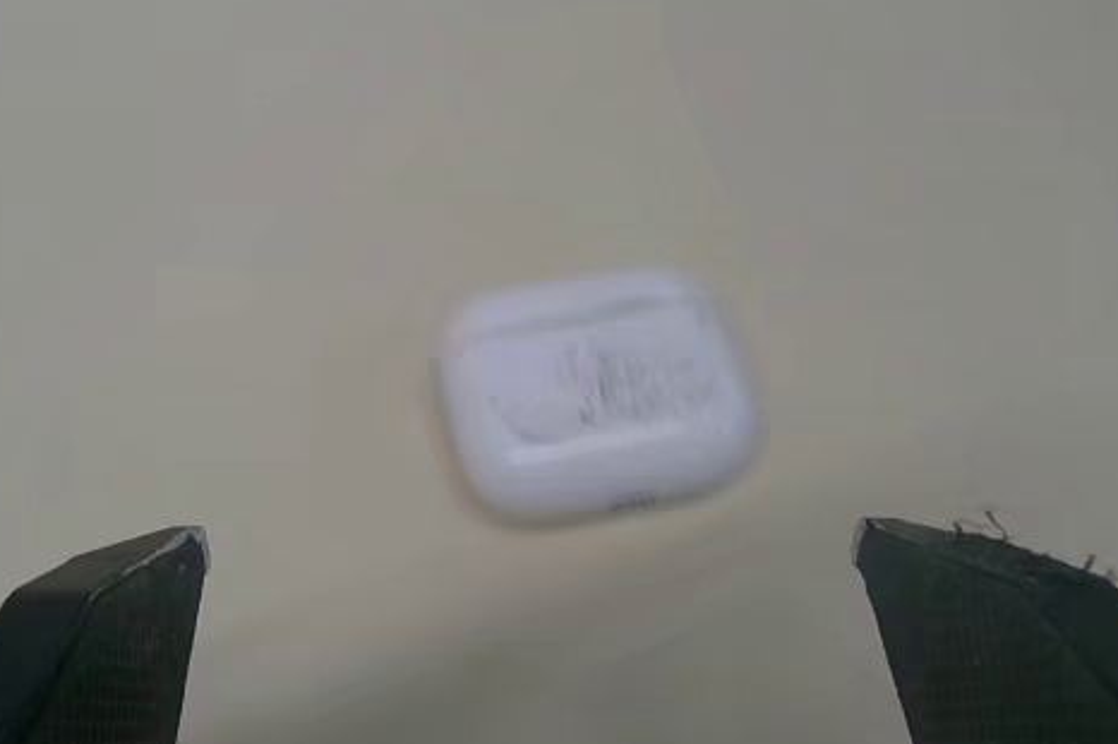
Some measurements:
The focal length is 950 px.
(1) How far should the jaws open to grab the case? Measure in metres. Just the number.
Solution: 0.054
(2) what is distance of the case to the camera
Measure in metres. Just the number.
Solution: 0.164
